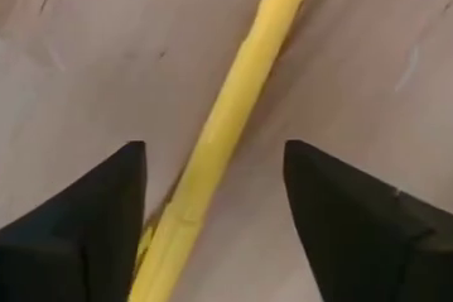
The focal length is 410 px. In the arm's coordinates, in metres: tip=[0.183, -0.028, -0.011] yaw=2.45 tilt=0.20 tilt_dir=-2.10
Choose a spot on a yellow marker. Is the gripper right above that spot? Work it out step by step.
Yellow marker: at (244, 106)
Spot straight below the gripper: (218, 162)
Gap right in the image ≈ 0.006 m
Gap up in the image ≈ 0.016 m
Image right, in the arm's axes = (cos(yaw), sin(yaw)) = (cos(2.45), sin(2.45)) = (-0.770, 0.638)
Image up, in the arm's axes = (-sin(yaw), cos(yaw)) = (-0.638, -0.770)
Move = gap right × image right + gap up × image up = 0.006 × (-0.770, 0.638) + 0.016 × (-0.638, -0.770) = (-0.015, -0.008) m
Target = tip + move = (0.183, -0.028) + (-0.015, -0.008) = (0.168, -0.036) m
Distance to move = √((-0.015)² + (-0.008)²) = 0.017 m
Lined up (within 0.02 m)? 0.017 < 0.02, so yes
